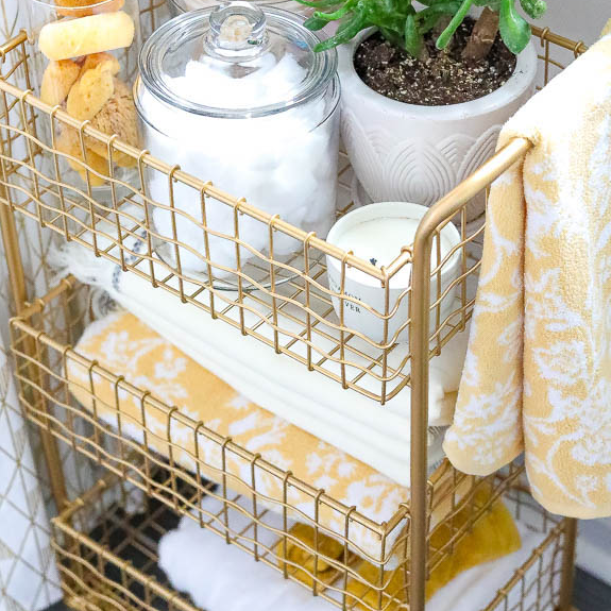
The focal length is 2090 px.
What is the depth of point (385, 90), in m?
1.503
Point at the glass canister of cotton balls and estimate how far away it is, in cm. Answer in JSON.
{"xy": [237, 138], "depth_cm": 144.7}
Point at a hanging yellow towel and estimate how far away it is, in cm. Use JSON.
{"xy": [582, 272], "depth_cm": 140.3}
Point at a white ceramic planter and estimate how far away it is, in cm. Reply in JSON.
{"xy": [424, 132], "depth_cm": 147.2}
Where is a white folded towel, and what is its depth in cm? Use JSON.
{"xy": [271, 368], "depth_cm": 156.9}
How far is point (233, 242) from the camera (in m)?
1.500
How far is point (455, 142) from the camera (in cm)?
148.1
